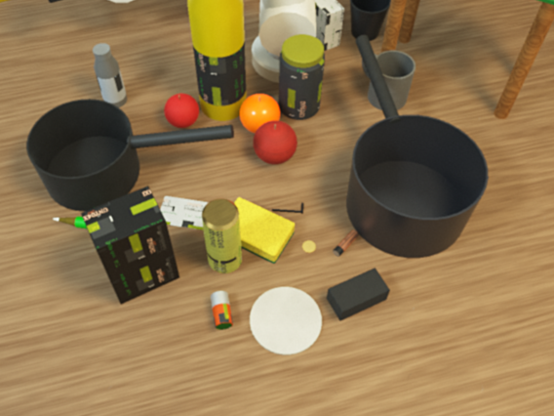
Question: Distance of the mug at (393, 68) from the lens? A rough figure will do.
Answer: approximately 1.14 m

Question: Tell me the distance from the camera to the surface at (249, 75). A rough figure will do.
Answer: approximately 1.18 m

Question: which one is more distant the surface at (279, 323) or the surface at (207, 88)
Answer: the surface at (207, 88)

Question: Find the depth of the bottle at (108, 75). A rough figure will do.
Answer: approximately 1.06 m

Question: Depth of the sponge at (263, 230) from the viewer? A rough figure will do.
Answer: approximately 0.95 m

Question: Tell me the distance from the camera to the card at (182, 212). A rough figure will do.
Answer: approximately 1.00 m

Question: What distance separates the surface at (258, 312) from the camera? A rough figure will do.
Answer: approximately 0.90 m

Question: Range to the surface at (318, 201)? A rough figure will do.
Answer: approximately 1.02 m

